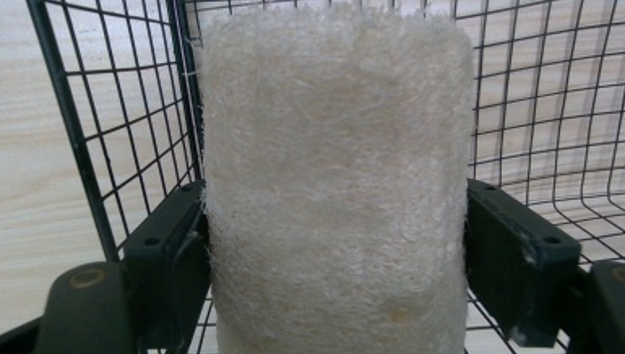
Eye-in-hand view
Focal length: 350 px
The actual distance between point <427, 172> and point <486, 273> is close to 1.2 inches.
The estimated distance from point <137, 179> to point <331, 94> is 5.1 inches.
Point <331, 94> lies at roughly 2.4 inches from the camera.
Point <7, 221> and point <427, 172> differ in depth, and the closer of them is point <427, 172>.
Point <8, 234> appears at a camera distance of 6.4 inches.
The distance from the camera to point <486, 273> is 3.2 inches.
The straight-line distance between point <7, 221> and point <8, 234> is 0.3 inches.
